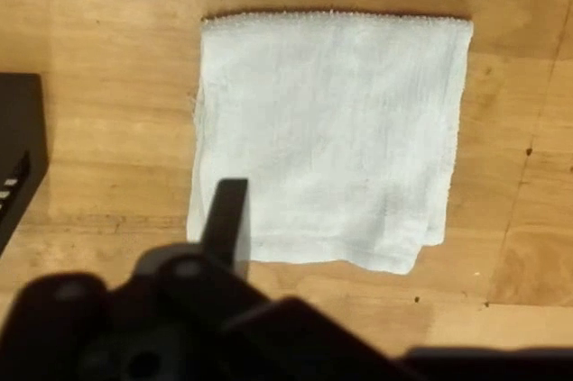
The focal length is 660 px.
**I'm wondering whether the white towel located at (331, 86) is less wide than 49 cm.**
Yes.

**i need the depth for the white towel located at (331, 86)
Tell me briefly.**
Approximately 48.2 cm.

